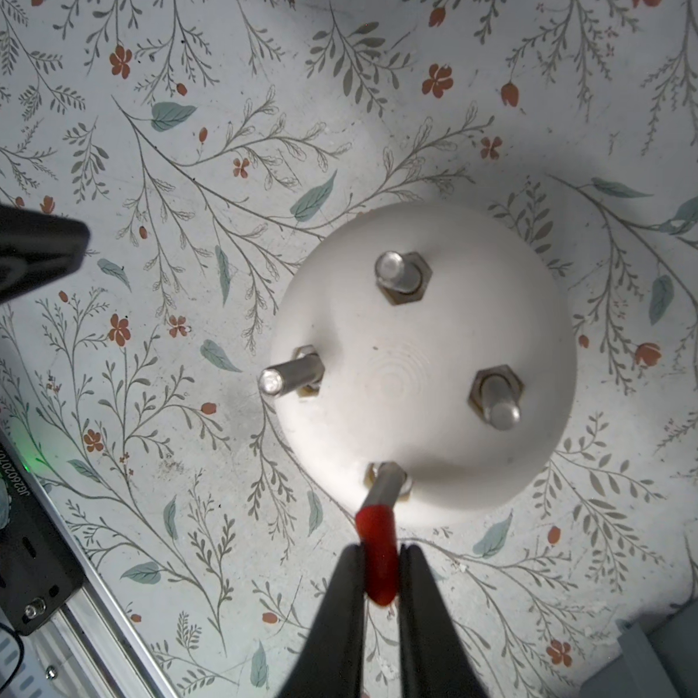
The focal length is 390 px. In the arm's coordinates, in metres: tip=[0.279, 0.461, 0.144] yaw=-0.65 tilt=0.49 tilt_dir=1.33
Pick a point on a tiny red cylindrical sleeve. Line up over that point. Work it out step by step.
Tiny red cylindrical sleeve: pixel (373, 527)
Spot straight below the gripper: (388, 567)
Error right in the image: about -0.001 m
Error up in the image: about 0.014 m
Image right, in the arm's axes = (cos(yaw), sin(yaw)) = (cos(-0.65), sin(-0.65)) = (0.796, -0.605)
Image up, in the arm's axes = (-sin(yaw), cos(yaw)) = (0.605, 0.796)
Move = error right * image right + error up * image up = -0.001 * (0.796, -0.605) + 0.014 * (0.605, 0.796) = (0.008, 0.012) m
New position = tip + move = (0.279, 0.461) + (0.008, 0.012) = (0.287, 0.473) m
Distance to move = sqrt(0.008^2 + 0.012^2) = 0.014 m
Lined up before the move (within 0.02 m)? 0.014 < 0.02, so yes
